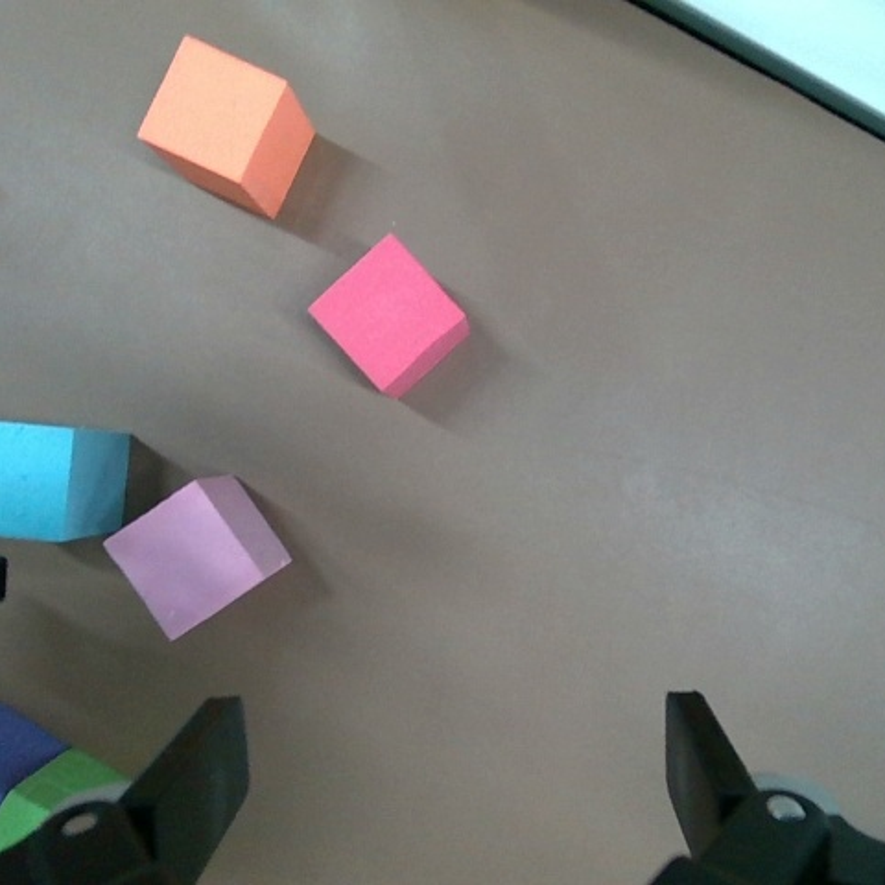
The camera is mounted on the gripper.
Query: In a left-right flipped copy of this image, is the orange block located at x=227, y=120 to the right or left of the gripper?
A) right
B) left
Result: A
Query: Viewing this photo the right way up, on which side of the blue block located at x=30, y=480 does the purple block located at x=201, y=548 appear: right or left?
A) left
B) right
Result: B
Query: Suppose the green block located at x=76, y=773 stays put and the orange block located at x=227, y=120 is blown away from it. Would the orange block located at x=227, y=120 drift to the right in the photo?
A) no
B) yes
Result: B
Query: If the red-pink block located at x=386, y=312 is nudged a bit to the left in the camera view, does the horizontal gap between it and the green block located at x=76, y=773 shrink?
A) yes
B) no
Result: A
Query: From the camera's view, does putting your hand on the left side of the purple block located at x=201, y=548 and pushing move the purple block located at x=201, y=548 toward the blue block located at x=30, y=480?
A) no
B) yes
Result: A
